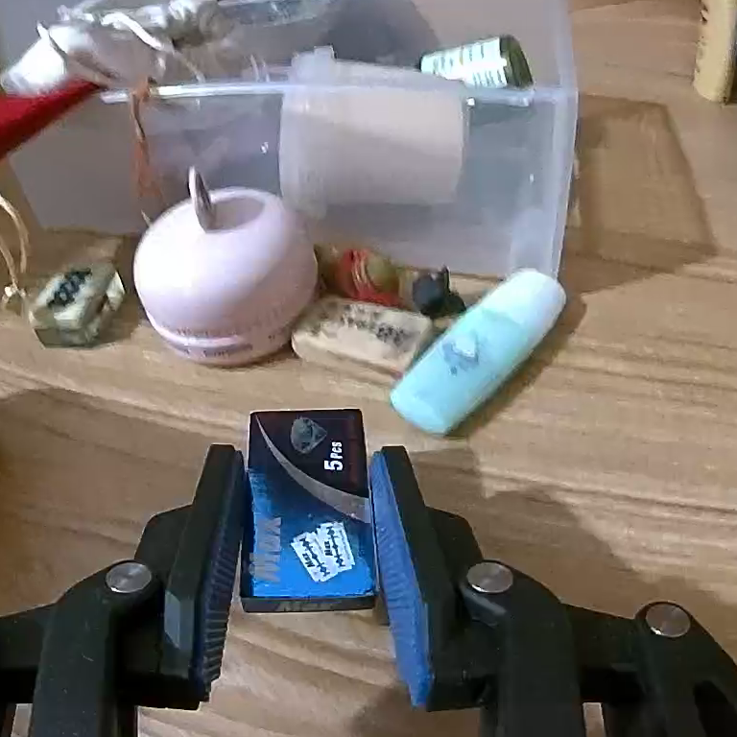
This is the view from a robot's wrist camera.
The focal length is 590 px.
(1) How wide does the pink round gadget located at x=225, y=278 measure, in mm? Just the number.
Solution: 59
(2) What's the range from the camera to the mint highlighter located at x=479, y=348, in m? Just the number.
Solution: 0.167
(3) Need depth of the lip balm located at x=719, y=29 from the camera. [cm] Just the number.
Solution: 27.7
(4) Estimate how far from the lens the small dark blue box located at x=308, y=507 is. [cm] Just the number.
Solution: 11.3
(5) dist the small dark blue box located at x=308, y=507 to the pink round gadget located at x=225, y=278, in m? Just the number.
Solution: 0.084
